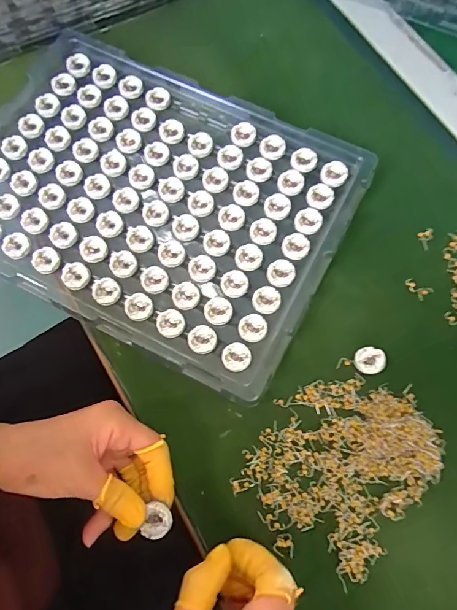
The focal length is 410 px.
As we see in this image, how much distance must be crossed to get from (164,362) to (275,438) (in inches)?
4.34

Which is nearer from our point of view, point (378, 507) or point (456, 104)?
point (378, 507)

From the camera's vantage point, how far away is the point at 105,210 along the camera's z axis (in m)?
0.387

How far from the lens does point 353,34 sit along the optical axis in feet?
1.544

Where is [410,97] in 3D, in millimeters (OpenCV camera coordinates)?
(184, -208, 438)

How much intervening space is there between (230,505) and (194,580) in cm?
7.0

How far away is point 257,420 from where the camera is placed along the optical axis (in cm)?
32.8

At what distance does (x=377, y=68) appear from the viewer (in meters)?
0.455

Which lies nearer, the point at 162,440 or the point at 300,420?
the point at 162,440

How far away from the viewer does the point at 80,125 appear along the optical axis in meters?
0.422

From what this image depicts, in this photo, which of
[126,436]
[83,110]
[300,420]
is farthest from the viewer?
[83,110]

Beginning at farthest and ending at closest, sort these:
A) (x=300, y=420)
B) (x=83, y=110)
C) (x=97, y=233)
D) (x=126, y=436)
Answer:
(x=83, y=110)
(x=97, y=233)
(x=300, y=420)
(x=126, y=436)

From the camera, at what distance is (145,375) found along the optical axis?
34.6 centimetres

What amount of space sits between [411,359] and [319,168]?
19.3cm

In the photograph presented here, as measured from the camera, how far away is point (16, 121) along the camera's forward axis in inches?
16.63

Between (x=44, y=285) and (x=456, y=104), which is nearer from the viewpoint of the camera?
(x=44, y=285)

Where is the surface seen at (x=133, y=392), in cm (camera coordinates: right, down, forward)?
(-8.0, 7.6, 34.3)

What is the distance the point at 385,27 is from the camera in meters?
0.469

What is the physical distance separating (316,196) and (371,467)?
0.238 metres

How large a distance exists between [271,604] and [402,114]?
1.441 feet

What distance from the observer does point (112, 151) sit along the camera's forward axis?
0.408 metres

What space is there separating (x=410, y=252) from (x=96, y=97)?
0.340 metres

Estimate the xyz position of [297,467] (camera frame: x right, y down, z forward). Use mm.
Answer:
(54, 129, 315)
